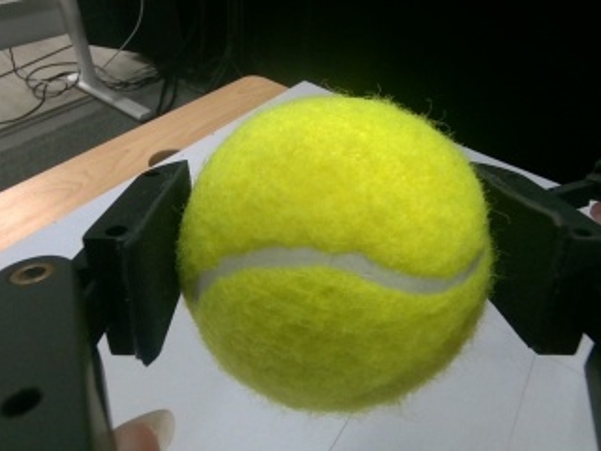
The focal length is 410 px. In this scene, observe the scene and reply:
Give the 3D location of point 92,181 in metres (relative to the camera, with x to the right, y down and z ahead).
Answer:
(-0.225, -0.048, 0.441)

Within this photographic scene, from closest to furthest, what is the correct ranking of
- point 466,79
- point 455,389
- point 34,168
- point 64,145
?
point 455,389 < point 466,79 < point 34,168 < point 64,145

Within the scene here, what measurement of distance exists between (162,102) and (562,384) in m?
1.85

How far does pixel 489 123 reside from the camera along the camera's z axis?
1.11m

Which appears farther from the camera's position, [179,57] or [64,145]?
[179,57]

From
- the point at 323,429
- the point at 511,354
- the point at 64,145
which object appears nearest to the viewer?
the point at 323,429

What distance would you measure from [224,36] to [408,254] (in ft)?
5.65

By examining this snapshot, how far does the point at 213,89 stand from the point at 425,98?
80.2 cm

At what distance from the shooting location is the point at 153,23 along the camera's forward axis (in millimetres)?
1703

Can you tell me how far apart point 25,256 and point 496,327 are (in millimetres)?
388

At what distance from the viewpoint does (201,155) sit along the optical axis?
1.498ft

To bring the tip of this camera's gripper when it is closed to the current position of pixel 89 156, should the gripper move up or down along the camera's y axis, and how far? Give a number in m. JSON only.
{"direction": "up", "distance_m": 0.075}

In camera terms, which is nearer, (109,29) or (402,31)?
(402,31)

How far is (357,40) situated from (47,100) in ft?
4.52

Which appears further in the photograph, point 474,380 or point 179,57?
point 179,57

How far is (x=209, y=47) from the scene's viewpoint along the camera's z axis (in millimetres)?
1683

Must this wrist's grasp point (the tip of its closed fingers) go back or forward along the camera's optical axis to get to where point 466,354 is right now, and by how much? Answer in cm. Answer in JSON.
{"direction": "forward", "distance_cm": 20.0}

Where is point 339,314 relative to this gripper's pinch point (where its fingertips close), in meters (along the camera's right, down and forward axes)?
(0.001, 0.018, -0.046)

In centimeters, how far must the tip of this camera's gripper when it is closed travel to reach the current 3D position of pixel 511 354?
27.8

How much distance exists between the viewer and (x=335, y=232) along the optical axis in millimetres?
63

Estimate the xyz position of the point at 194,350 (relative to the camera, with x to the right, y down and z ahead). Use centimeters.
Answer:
(-7.5, 8.9, 28.8)

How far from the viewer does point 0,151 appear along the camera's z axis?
148.9 centimetres

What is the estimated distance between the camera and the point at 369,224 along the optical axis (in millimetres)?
63

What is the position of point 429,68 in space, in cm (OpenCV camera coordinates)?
(36.9, -45.0, 116.5)

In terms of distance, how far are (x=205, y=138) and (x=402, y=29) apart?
3.014ft

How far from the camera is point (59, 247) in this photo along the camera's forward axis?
1.121 feet

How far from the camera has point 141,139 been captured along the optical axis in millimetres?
505
